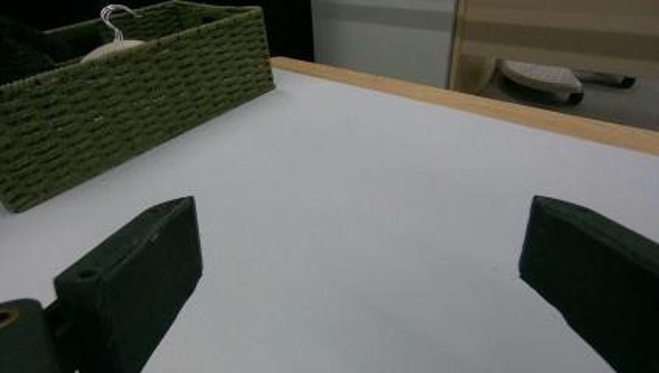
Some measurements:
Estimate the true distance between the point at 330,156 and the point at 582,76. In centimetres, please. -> 205.1
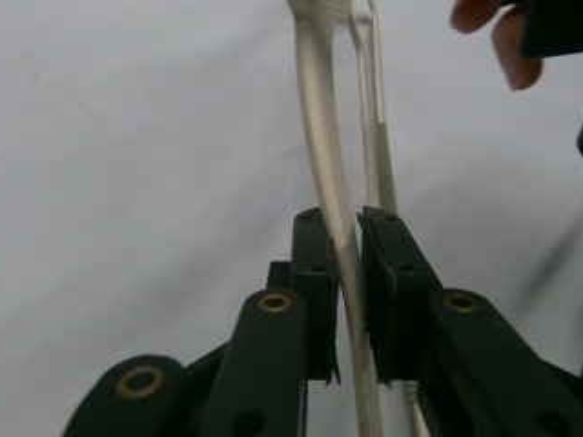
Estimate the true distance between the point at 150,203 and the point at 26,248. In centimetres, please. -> 4.9
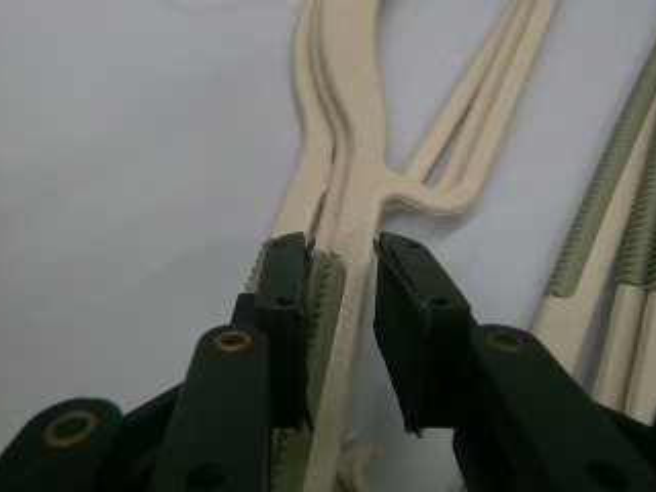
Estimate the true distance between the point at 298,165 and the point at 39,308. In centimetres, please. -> 8.3
